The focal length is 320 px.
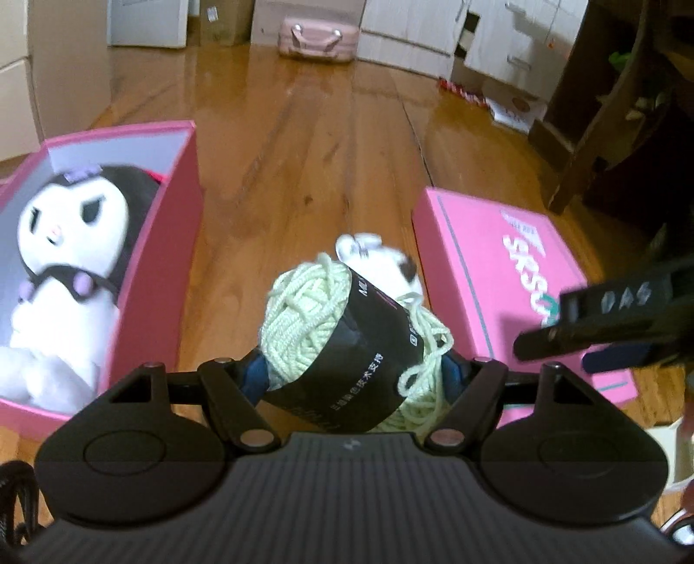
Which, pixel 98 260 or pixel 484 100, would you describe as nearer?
pixel 98 260

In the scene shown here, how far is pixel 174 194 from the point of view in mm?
210

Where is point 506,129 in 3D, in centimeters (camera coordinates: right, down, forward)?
(44.4, -40.2, 76.7)

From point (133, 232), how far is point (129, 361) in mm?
95

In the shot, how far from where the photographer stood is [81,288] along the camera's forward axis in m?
0.148

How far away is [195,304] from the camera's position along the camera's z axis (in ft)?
0.826

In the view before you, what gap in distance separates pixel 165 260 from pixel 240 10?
116.4cm

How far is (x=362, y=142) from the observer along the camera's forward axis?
50.1cm

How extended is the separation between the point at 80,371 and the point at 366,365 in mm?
165

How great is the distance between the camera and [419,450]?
2.29 inches

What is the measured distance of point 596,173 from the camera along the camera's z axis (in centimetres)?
49.5

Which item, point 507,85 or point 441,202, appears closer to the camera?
point 441,202

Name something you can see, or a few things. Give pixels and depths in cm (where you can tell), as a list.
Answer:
- wooden floor (302,151): 44.7 cm
- plush doll (66,242)
- pale green yarn ball (312,311): 12.7 cm
- open pink box (172,260): 21.8 cm

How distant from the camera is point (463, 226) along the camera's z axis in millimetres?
315

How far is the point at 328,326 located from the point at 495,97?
3.882 ft

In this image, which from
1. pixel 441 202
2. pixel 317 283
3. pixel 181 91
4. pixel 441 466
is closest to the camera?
pixel 441 466

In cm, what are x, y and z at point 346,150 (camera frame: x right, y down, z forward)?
(-0.3, -18.8, 47.3)

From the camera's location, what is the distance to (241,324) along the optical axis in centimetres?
24.7
